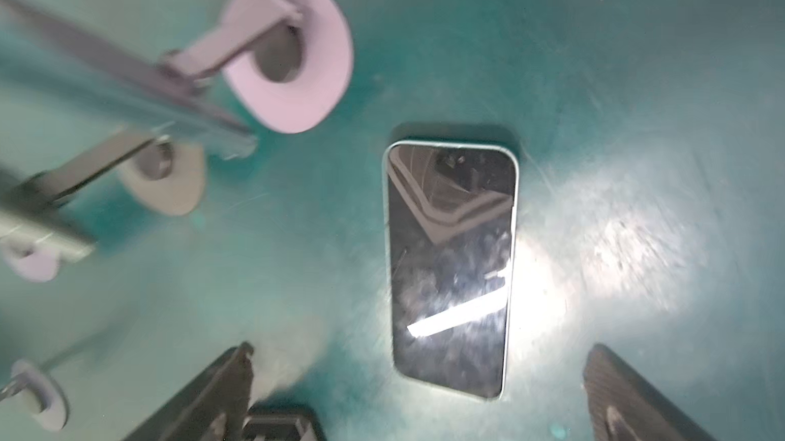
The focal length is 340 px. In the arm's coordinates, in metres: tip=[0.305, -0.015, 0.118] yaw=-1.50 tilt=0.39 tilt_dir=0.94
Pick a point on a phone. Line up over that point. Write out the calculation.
Phone: pixel (449, 184)
Spot straight below the gripper: (471, 230)
Gap right in the image ≈ -0.012 m
Gap up in the image ≈ 0.024 m
Image right, in the arm's axes = (cos(yaw), sin(yaw)) = (cos(-1.50), sin(-1.50)) = (0.071, -0.997)
Image up, in the arm's axes = (-sin(yaw), cos(yaw)) = (0.997, 0.071)
Move = gap right * image right + gap up * image up = -0.012 * (0.071, -0.997) + 0.024 * (0.997, 0.071) = (0.023, 0.014) m
Target = tip + move = (0.305, -0.015) + (0.023, 0.014) = (0.328, -0.001) m
Length of the move = sqrt(0.023^2 + 0.014^2) = 0.027 m
Lined up before the move (within 0.02 m)? 0.027 >= 0.02, so no
